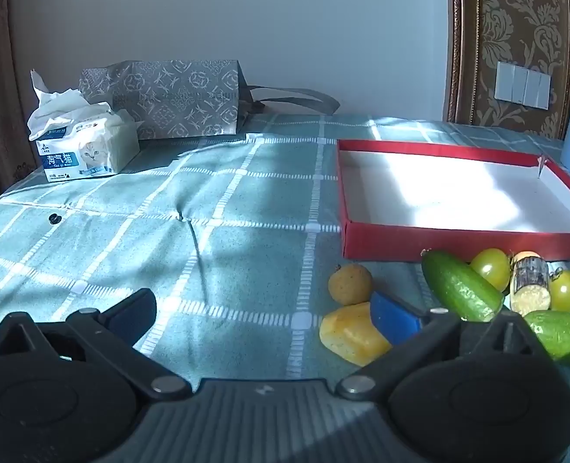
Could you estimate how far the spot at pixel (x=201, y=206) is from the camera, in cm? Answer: 31.9 cm
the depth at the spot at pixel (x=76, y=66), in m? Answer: 0.704 m
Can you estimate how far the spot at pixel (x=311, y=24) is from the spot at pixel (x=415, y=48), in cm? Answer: 24.5 cm
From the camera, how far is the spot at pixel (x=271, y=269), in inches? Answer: 9.6 in
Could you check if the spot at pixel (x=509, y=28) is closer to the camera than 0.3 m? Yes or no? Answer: no
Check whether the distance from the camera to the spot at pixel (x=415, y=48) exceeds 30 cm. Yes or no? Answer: yes
